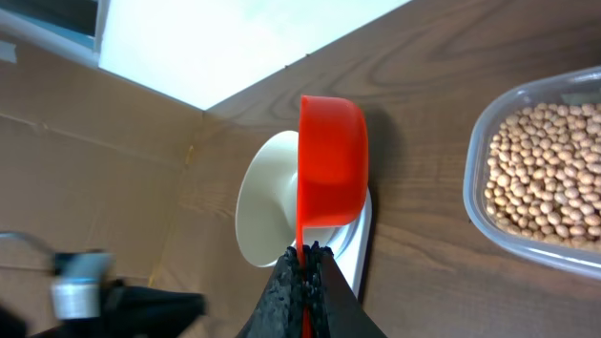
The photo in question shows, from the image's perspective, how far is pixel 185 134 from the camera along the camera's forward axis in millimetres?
1080

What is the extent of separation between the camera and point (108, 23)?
677 mm

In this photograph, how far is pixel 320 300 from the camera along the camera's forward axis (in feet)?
0.224

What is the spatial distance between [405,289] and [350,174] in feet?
0.863

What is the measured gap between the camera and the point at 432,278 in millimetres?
297

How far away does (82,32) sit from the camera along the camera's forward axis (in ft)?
2.811

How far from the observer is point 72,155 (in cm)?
89.1

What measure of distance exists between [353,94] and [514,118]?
27.4 centimetres

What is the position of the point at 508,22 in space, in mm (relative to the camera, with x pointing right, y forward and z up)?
(210, 311, 148)

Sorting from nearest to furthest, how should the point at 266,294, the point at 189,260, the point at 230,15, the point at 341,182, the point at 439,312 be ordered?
1. the point at 266,294
2. the point at 341,182
3. the point at 439,312
4. the point at 230,15
5. the point at 189,260

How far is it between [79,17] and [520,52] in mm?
981

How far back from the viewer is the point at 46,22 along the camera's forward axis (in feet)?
2.763

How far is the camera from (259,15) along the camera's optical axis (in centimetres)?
53.4

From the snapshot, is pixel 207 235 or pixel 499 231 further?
pixel 207 235

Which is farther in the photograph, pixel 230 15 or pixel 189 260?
pixel 189 260

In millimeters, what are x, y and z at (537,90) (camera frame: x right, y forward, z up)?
(159, 207, 53)

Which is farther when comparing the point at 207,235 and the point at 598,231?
the point at 207,235

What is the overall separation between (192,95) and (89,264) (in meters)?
0.810

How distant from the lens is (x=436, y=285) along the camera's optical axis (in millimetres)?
293

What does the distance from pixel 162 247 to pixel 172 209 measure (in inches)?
5.10

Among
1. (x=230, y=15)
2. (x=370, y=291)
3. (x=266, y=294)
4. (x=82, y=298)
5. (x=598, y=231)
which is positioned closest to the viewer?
(x=266, y=294)

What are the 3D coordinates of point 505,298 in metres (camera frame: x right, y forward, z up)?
(0.163, 0.247, -0.103)

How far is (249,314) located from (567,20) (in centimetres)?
55.0
